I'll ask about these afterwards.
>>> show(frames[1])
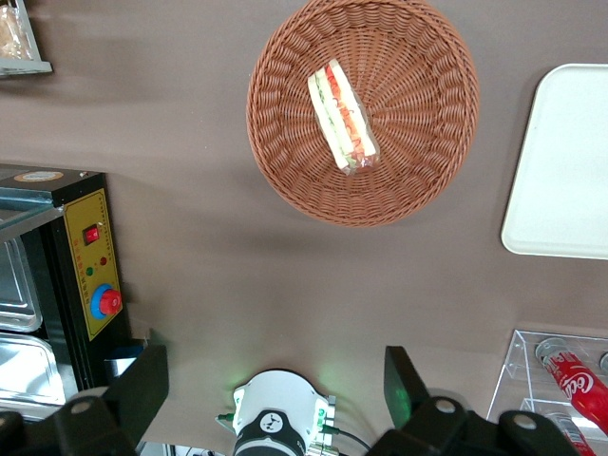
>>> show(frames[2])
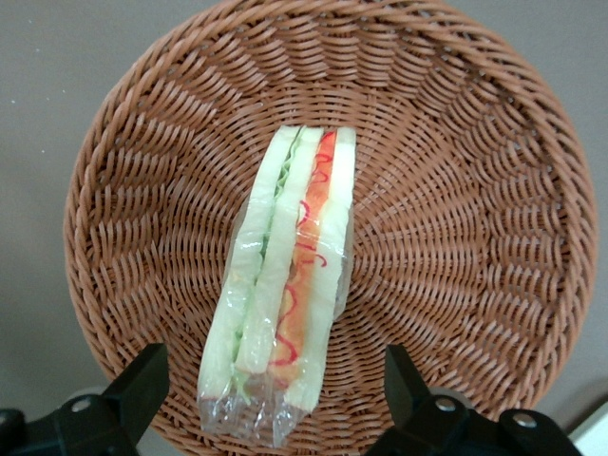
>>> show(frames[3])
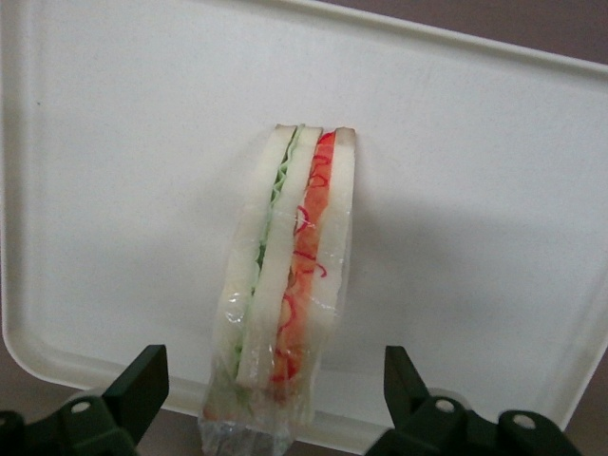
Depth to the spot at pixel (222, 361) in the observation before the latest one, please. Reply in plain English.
The spot at pixel (222, 361) in the observation before the latest one sits 13.9 cm from the camera.
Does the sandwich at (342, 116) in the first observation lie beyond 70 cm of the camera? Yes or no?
no
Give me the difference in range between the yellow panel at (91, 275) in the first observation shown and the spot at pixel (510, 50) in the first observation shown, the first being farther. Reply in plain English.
The camera's distance to the yellow panel at (91, 275) in the first observation shown is greater than its distance to the spot at pixel (510, 50) in the first observation shown by 11.2 cm.
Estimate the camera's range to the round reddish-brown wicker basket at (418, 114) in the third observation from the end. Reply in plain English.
The z-distance from the camera to the round reddish-brown wicker basket at (418, 114) in the third observation from the end is 49.9 cm.
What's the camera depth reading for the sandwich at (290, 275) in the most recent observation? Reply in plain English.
The distance between the lens and the sandwich at (290, 275) in the most recent observation is 14.7 cm.
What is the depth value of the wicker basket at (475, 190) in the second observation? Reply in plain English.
The distance from the camera to the wicker basket at (475, 190) in the second observation is 23.6 cm.
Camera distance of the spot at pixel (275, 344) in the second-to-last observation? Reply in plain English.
The spot at pixel (275, 344) in the second-to-last observation has a depth from the camera of 14.3 cm.
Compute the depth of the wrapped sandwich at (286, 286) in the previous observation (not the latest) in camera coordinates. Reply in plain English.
The distance between the lens and the wrapped sandwich at (286, 286) in the previous observation (not the latest) is 15.5 cm.
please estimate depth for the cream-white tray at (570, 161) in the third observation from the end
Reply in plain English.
Along the camera's viewing axis, the cream-white tray at (570, 161) in the third observation from the end is 51.2 cm out.
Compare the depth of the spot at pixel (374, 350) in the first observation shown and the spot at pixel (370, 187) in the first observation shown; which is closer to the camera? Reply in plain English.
Of the spot at pixel (374, 350) in the first observation shown and the spot at pixel (370, 187) in the first observation shown, the lower depth value goes to the spot at pixel (370, 187) in the first observation shown.
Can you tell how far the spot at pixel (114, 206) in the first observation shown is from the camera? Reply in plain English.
The spot at pixel (114, 206) in the first observation shown lies at roughly 61.9 cm from the camera.
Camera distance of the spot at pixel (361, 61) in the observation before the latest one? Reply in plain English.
Relative to the camera, the spot at pixel (361, 61) in the observation before the latest one sits at a depth of 21.0 cm.
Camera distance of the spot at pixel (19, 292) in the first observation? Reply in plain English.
Along the camera's viewing axis, the spot at pixel (19, 292) in the first observation is 56.5 cm out.
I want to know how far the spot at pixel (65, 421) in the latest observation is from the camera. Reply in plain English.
Relative to the camera, the spot at pixel (65, 421) in the latest observation sits at a depth of 9.8 cm.
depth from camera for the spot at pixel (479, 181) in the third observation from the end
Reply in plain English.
From the lens, the spot at pixel (479, 181) in the third observation from the end is about 53.8 cm away.
